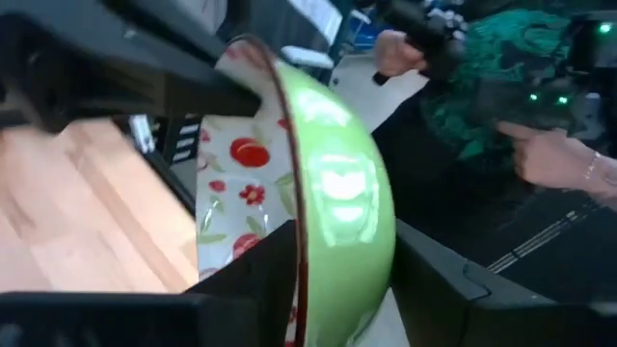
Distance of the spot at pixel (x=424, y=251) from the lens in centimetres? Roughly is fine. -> about 8 cm
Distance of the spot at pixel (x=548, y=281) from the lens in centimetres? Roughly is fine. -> about 189 cm
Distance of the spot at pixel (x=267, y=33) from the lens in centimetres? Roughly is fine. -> about 174 cm
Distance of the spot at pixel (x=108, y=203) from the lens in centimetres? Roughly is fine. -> about 46 cm
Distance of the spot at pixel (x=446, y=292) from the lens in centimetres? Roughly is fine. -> about 6 cm
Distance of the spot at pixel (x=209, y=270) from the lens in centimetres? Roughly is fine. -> about 16 cm
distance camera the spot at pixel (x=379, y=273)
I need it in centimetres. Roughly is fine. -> about 8 cm
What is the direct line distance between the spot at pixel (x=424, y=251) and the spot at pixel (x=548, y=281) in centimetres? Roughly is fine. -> about 239 cm
